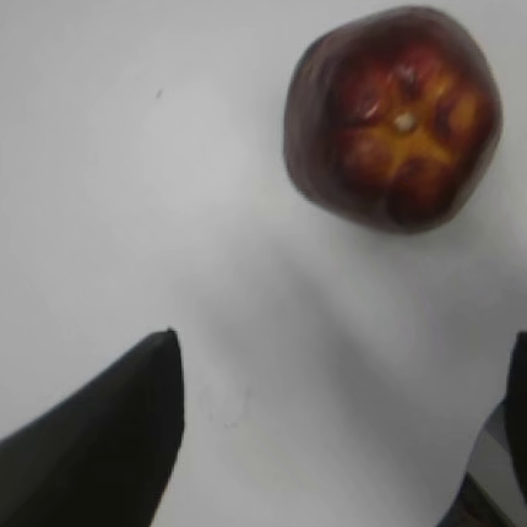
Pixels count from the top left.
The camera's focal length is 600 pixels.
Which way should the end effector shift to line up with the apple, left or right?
right
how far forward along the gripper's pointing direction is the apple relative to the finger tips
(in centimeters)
5.8 centimeters
